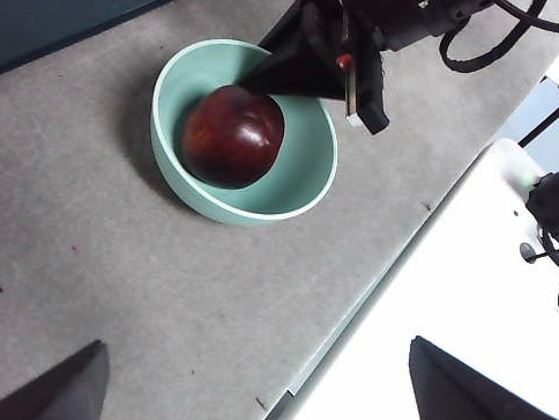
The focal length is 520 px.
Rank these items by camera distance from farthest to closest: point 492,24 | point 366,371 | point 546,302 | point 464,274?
point 492,24 > point 546,302 > point 464,274 > point 366,371

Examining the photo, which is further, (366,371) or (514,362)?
(514,362)

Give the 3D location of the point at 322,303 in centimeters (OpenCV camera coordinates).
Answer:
(2.9, 6.4, 35.5)

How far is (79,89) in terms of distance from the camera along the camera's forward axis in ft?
1.08

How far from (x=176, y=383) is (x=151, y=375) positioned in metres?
0.01

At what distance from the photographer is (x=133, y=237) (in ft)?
1.02

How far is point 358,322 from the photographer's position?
36.6 cm

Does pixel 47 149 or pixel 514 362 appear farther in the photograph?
pixel 514 362

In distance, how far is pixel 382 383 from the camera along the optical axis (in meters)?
0.35

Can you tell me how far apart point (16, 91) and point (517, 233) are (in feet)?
1.36

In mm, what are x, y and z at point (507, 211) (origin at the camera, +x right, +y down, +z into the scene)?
(205, 1, 482)

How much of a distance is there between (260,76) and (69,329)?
186 mm

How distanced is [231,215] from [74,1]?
184 mm

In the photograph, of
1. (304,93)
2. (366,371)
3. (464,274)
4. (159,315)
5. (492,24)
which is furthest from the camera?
(492,24)

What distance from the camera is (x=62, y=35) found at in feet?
1.09

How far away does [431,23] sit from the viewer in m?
0.29

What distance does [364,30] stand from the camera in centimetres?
30.0

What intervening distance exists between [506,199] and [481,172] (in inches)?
1.33

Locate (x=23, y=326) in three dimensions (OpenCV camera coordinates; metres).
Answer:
(-0.131, 0.060, 0.264)

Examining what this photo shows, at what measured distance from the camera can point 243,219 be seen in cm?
29.8

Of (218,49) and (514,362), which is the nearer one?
(218,49)

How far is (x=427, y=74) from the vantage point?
19.96 inches

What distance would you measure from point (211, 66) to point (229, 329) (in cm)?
16.7
